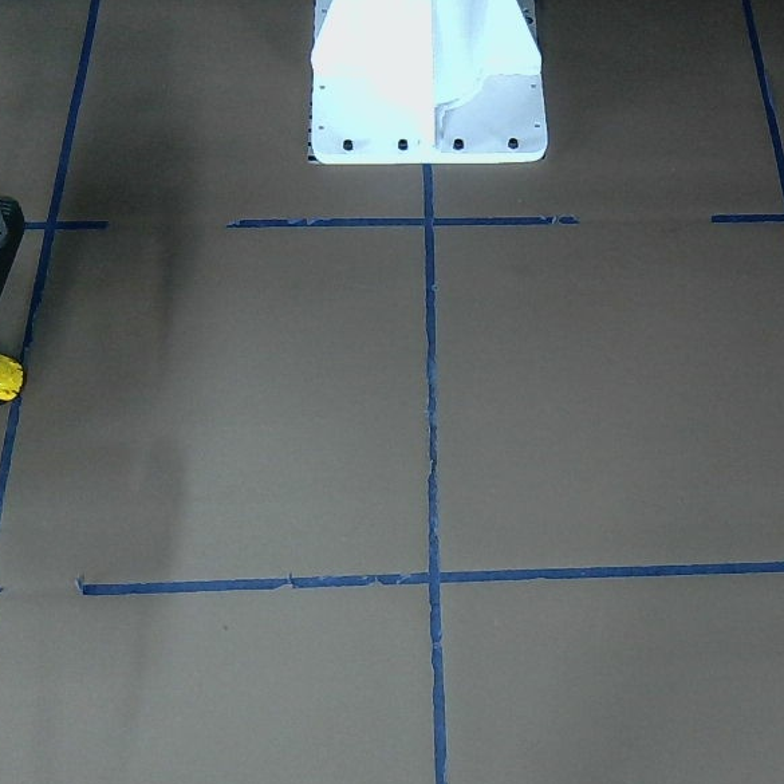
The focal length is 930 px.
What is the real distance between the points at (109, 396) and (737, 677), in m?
0.64
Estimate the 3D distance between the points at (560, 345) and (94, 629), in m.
0.51
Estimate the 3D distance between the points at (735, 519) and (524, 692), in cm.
25.8
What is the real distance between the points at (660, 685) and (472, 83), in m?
0.69
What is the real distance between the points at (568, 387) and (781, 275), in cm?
27.1
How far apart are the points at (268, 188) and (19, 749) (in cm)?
60.7
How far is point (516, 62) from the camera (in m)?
1.06
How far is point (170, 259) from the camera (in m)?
0.96
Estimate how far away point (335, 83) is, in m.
1.05
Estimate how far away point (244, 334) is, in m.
0.92
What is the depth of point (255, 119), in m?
1.04
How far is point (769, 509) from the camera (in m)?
0.88
